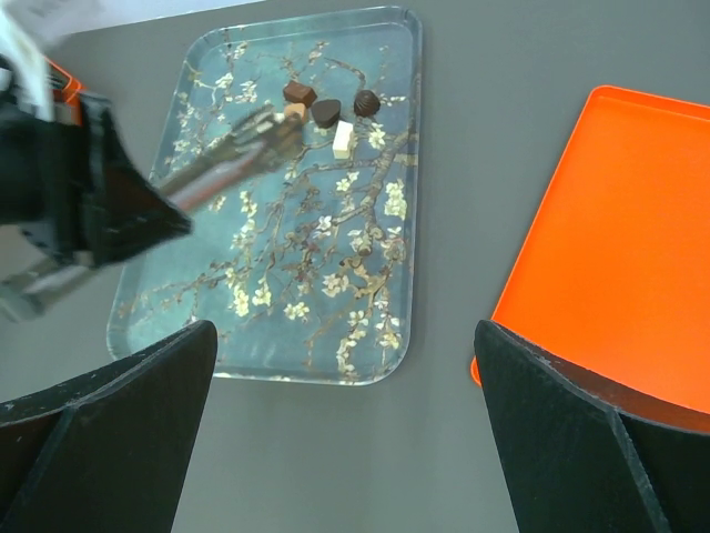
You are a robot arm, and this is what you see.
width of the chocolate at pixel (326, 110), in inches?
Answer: about 1.2 in
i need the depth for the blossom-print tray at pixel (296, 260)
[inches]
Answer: about 17.1 in
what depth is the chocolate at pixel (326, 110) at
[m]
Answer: about 0.476 m
